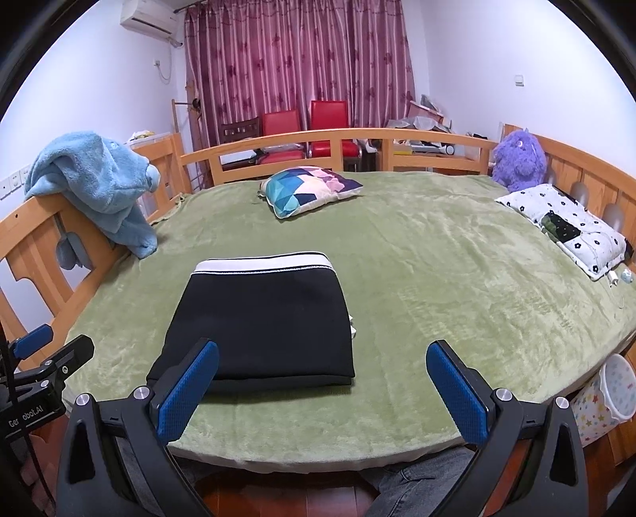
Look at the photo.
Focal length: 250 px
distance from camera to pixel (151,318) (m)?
0.451 m
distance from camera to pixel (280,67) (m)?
1.763 m
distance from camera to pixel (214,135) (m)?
2.110 m
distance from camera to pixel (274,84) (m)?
1.865 m
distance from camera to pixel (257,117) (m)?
2.047 m
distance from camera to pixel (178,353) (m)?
0.325 m
